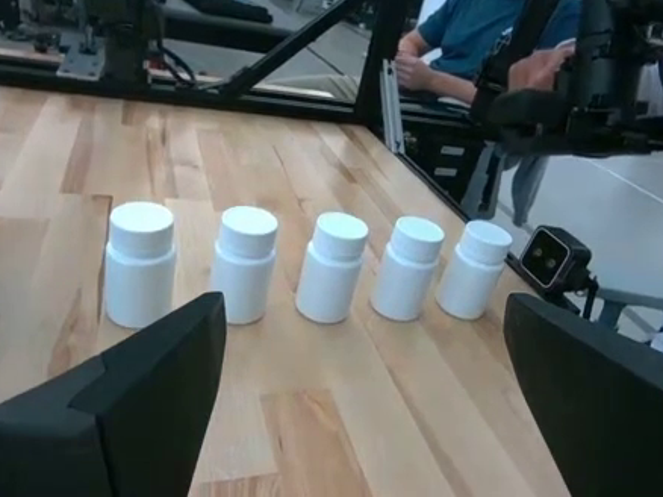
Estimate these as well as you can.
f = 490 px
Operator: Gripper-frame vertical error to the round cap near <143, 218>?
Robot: Down: 35 mm
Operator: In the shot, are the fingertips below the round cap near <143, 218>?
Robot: Yep
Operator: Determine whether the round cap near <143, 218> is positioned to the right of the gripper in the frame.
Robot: Nope
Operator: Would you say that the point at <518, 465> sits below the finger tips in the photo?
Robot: Yep
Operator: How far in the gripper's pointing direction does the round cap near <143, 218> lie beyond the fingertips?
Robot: 170 mm
